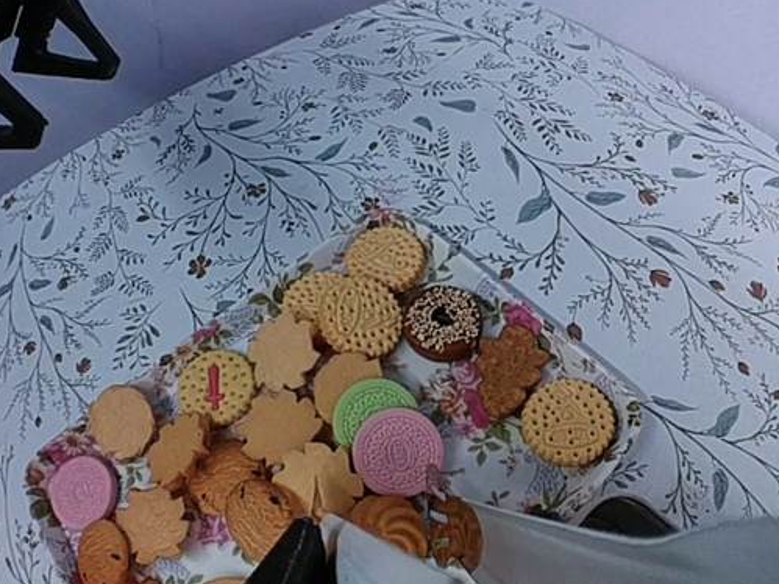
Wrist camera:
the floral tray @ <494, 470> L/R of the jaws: right
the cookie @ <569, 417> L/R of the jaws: right
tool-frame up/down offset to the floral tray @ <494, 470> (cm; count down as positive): 11
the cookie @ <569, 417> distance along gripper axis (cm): 13
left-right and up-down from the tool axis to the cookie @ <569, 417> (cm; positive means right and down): (8, 9)
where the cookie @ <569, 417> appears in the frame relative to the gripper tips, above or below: above
